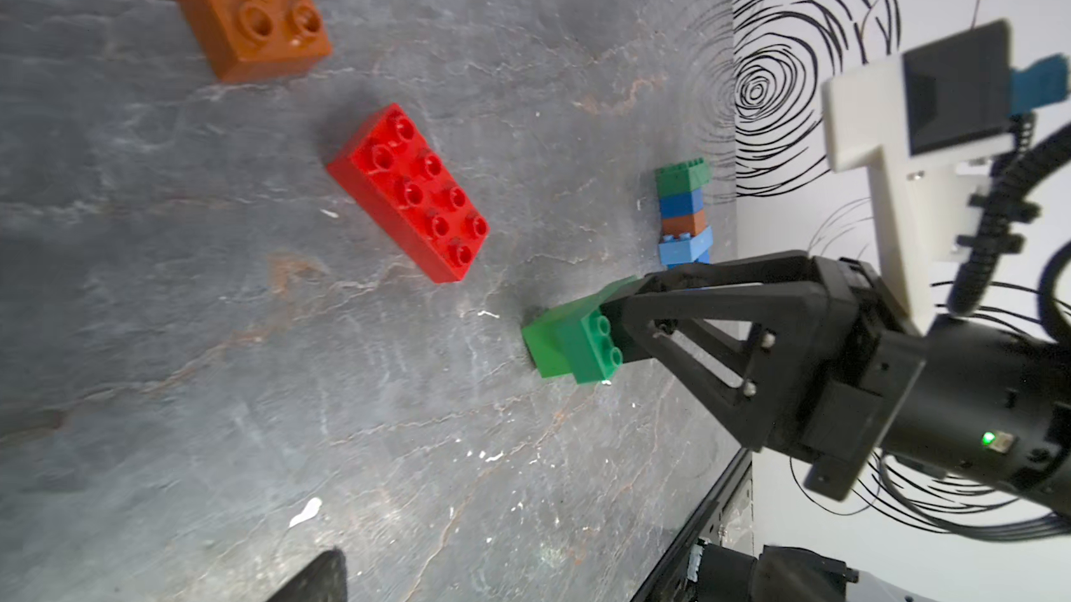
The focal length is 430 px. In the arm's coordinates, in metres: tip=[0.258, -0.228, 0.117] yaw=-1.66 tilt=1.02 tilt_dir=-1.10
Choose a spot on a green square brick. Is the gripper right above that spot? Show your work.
Green square brick: at (685, 176)
Spot straight below the gripper: (313, 470)
Error right in the picture ≈ 0.314 m
Error up in the picture ≈ 0.178 m
Picture right, in the arm's axes = (cos(yaw), sin(yaw)) = (cos(-1.66), sin(-1.66)) = (-0.089, -0.996)
Picture up, in the arm's axes = (-sin(yaw), cos(yaw)) = (0.996, -0.089)
Move = error right · picture right + error up · picture up = 0.314 · (-0.089, -0.996) + 0.178 · (0.996, -0.089) = (0.149, -0.329) m
Target = tip + move = (0.258, -0.228) + (0.149, -0.329) = (0.407, -0.557) m
Distance to move = √(0.149² + (-0.329)²) = 0.361 m
Lined up (within 0.02 m)? 0.361 ≥ 0.02, so no
